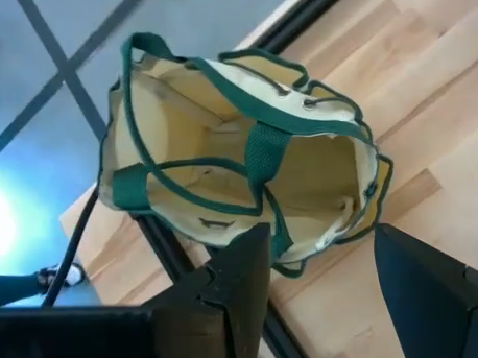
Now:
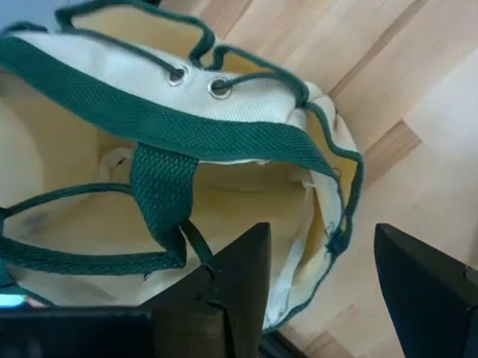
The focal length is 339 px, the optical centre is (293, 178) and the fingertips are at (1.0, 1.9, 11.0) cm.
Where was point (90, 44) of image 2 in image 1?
[237, 70]
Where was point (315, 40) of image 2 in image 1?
[367, 105]
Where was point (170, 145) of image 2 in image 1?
[276, 125]
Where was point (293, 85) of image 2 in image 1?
[354, 107]
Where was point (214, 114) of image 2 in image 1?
[303, 115]
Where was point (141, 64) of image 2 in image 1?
[264, 84]
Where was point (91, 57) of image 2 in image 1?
[237, 76]
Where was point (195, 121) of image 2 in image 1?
[292, 117]
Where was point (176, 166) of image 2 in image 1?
[277, 137]
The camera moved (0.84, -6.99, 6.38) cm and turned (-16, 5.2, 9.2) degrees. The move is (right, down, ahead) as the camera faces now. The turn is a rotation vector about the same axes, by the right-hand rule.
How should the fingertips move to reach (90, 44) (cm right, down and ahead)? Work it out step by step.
In image 1: (237, 70)
Lens distortion: small
With the camera's turn undone = (237, 70) rotated by (16, -5.2, -9.2) degrees = (166, -36)
Disparity in y = -36 − 44 = -80 px
Pixels from centre = -36 − 178 = -214 px
Depth = (focal length × move down − pixels from centre × move ahead) ÷ disparity = (339 × (-6.99) − (-214) × 6.38) ÷ (-80) = (-2369.61 − (-1365.32)) ÷ (-80) = -1004.29 ÷ (-80) = 12.6 cm
Right of the camera = (x − centre x) × depth ÷ focal length = (90 − 293) × 12.6 ÷ 339 = -7.5 cm
Down from the camera = (y − centre y) × depth ÷ focal length = (44 − 178) × 12.6 ÷ 339 = -5.0 cm
Offset = (right, down, depth) − fingertips = (-7.5, -5.0, 12.6) − (1.0, 1.9, 11.0) = (-8.5, -6.9, 1.6) cm
Between the fingers? no
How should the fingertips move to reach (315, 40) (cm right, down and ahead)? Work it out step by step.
In image 1: (367, 105)
Lens distortion: small
With the camera's turn undone = (367, 105) rotated by (16, -5.2, -9.2) degrees = (320, -11)
Disparity in y = -11 − 40 = -51 px
Pixels from centre = -11 − 178 = -189 px
Depth = (focal length × move down − pixels from centre × move ahead) ÷ disparity = (339 × (-6.99) − (-189) × 6.38) ÷ (-51) = (-2369.61 − (-1205.82)) ÷ (-51) = -1163.79 ÷ (-51) = 22.8 cm
Right of the camera = (x − centre x) × depth ÷ focal length = (315 − 293) × 22.8 ÷ 339 = 1.5 cm
Down from the camera = (y − centre y) × depth ÷ focal length = (40 − 178) × 22.8 ÷ 339 = -9.3 cm
Offset = (right, down, depth) − fingertips = (1.5, -9.3, 22.8) − (1.0, 1.9, 11.0) = (0.5, -11.2, 11.8) cm
Between the fingers? no
